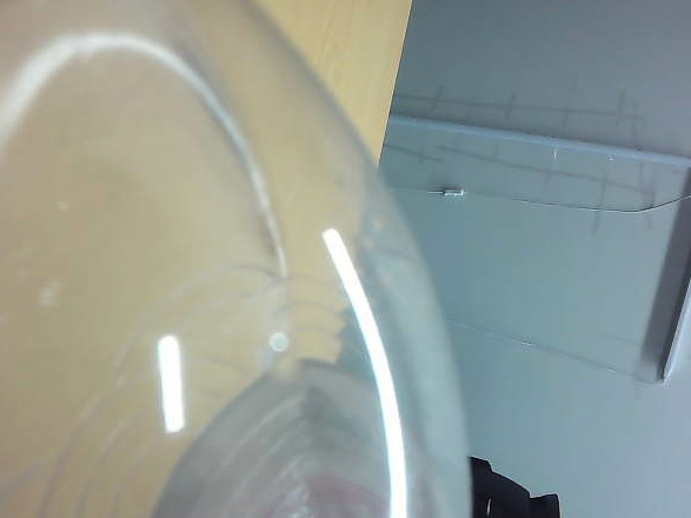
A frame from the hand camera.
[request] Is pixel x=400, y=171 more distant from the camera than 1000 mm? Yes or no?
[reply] Yes
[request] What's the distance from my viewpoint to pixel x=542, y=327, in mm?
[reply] 1674 mm, roughly.
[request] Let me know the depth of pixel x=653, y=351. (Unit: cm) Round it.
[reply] It's 157 cm away.
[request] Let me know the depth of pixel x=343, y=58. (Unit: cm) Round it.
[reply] The camera is 45 cm from pixel x=343, y=58.
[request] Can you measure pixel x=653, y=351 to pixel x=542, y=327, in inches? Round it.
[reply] I'd say 12 in.
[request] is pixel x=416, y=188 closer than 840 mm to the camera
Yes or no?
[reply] No
